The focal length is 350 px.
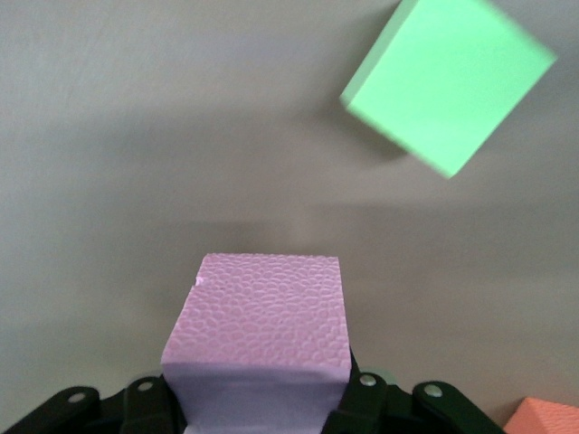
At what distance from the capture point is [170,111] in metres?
0.221

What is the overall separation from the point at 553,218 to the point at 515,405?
17.9cm

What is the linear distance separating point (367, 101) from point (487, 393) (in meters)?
0.285

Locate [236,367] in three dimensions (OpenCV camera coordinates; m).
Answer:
(-0.017, 0.046, 0.107)

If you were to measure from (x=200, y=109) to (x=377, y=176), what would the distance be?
120 mm

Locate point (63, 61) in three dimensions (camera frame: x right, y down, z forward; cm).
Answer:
(-14.1, -9.7, 21.4)

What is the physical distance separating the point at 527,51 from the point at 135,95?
209 mm

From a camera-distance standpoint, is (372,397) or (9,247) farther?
(9,247)

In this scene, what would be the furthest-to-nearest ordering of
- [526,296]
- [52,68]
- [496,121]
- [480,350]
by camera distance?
[480,350], [526,296], [52,68], [496,121]

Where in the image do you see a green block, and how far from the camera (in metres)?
(448, 80), 0.146 metres

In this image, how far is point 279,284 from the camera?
14.4 cm

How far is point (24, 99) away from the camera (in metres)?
0.226

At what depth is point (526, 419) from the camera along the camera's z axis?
0.964 feet

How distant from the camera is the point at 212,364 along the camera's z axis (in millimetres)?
107

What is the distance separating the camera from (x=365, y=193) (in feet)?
0.759

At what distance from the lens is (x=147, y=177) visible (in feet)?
0.792

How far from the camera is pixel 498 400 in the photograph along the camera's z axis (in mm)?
302

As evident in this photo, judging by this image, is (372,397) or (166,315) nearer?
(372,397)
